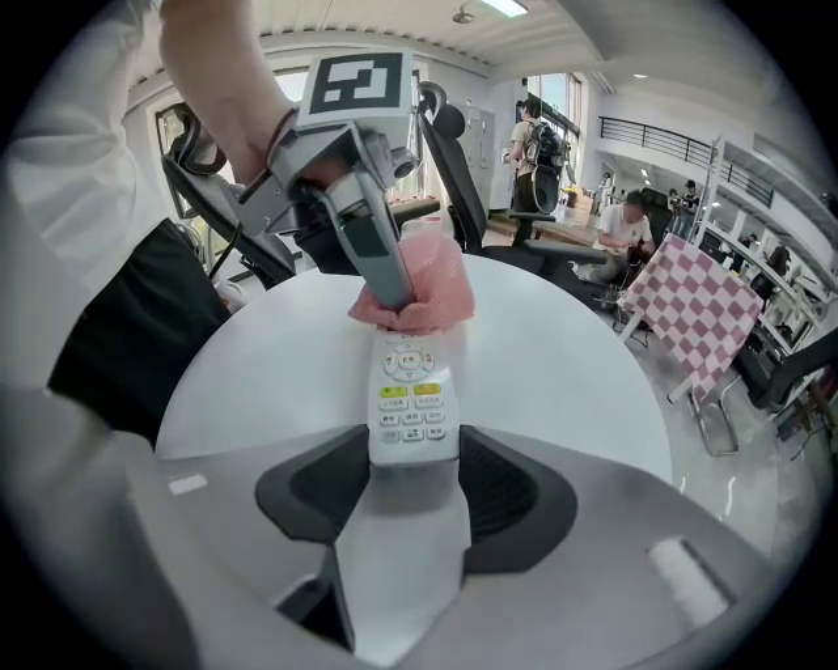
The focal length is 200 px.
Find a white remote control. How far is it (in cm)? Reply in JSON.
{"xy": [411, 403], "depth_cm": 10.3}
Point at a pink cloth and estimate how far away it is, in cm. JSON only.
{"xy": [432, 257], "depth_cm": 14.5}
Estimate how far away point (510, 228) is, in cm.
261.9
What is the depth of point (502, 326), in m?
0.19
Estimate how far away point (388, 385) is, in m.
0.11
